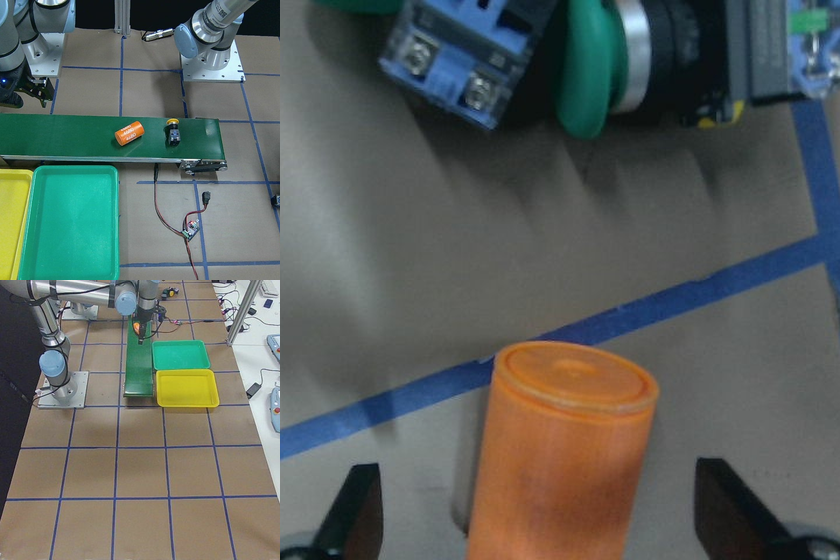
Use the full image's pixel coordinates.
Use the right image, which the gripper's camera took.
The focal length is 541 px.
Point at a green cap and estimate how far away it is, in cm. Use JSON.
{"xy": [588, 63], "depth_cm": 12.7}
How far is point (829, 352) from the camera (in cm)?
18.5
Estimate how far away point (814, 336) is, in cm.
18.3
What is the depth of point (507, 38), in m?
0.12
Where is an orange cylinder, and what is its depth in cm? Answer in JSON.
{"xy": [563, 455], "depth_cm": 13.7}
